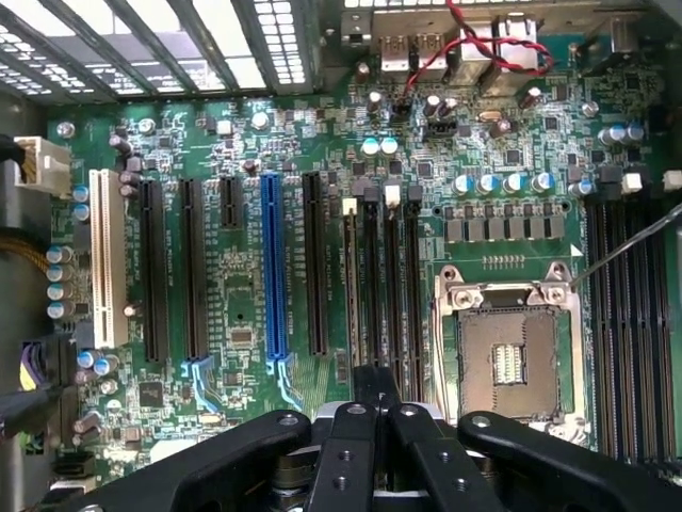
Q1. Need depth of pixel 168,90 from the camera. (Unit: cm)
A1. Approx. 20.7 cm

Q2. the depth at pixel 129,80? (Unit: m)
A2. Approx. 0.195 m

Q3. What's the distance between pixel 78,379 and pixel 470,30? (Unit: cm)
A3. Approx. 24.4 cm

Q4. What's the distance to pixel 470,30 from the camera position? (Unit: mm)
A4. Approx. 184 mm

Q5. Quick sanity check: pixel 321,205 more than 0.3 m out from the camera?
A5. No

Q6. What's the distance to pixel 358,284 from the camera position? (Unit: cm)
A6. Approx. 21.2 cm

